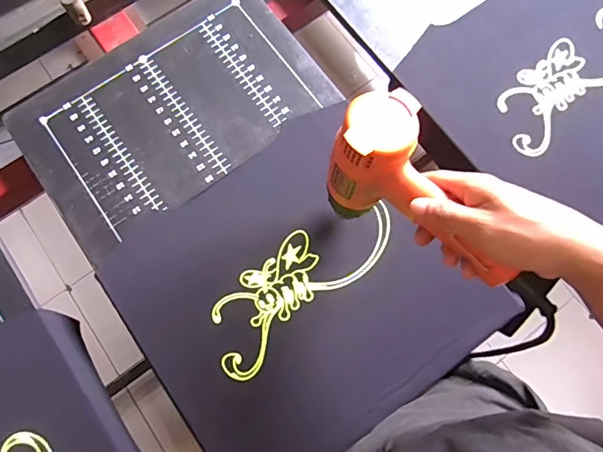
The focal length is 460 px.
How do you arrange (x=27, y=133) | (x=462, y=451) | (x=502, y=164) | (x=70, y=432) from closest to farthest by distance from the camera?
(x=462, y=451) → (x=70, y=432) → (x=27, y=133) → (x=502, y=164)

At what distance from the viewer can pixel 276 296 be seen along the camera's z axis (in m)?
0.58

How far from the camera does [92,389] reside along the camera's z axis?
0.55 meters

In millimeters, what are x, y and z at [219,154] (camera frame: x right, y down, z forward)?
(-111, -96, 610)

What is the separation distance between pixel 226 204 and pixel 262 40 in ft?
0.82

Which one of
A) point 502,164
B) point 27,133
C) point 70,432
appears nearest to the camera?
point 70,432

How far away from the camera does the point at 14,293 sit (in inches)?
21.99

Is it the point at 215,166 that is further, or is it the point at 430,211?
the point at 215,166

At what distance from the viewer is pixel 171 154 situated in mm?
605

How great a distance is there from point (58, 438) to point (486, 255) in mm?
503

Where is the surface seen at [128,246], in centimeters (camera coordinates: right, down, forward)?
(-22.0, 2.5, 57.5)

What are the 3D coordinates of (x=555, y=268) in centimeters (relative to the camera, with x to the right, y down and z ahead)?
(17.9, 2.9, 35.0)

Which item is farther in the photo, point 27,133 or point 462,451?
point 27,133

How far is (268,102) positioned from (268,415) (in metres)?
0.40

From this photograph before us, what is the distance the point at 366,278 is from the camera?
0.60 m

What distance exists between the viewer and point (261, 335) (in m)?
0.57

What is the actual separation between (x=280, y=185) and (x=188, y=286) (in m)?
0.17

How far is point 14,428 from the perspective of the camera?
535 mm

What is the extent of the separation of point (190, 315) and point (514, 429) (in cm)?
35.2

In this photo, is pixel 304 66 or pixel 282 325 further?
pixel 304 66

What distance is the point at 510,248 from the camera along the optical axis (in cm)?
35.4

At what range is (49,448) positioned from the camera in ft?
1.75

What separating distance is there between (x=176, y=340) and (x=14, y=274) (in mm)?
224
